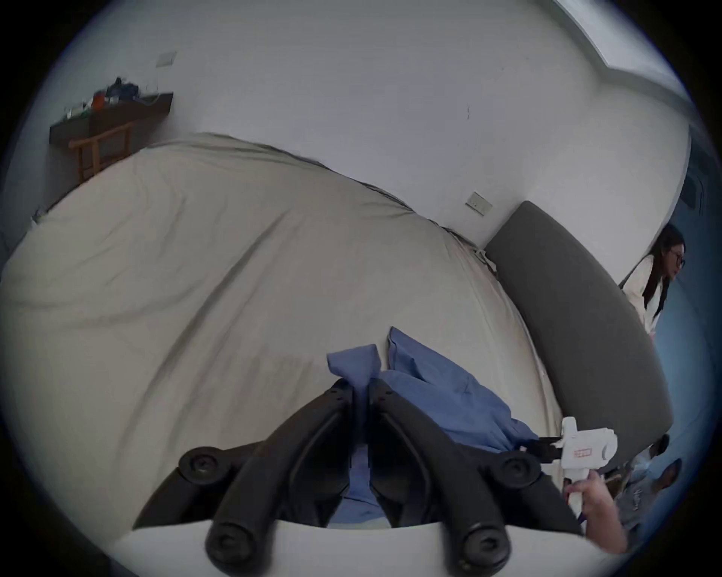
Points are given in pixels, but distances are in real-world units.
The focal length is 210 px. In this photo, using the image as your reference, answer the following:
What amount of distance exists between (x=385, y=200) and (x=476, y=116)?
2.314ft

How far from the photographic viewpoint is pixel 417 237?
88.1 cm

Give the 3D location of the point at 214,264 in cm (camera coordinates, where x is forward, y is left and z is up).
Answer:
(33.5, 27.2, 4.6)

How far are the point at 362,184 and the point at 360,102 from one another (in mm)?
445

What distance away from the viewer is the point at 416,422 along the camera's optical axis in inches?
2.70

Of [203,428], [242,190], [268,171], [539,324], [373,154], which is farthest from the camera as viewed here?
[373,154]

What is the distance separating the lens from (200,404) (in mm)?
191

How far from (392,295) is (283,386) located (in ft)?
1.11

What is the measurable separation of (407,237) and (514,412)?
2.358ft

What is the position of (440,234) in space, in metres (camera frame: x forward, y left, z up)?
(1.094, -0.435, 0.298)

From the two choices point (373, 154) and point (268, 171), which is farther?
point (373, 154)

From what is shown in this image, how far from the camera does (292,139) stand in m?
0.89

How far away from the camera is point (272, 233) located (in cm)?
46.8

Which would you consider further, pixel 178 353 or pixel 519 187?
pixel 519 187

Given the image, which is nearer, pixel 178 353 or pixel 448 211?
pixel 178 353

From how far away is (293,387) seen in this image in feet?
0.90

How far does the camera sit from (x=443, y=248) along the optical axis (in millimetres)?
952

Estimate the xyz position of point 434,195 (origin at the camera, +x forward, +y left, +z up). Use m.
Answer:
(1.111, -0.421, 0.543)

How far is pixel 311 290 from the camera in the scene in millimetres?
413

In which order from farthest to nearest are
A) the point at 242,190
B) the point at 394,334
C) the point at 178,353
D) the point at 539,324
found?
the point at 539,324 > the point at 242,190 > the point at 394,334 > the point at 178,353

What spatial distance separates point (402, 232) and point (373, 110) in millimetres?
643

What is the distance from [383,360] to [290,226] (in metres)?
0.39

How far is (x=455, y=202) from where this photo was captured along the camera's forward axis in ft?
3.71
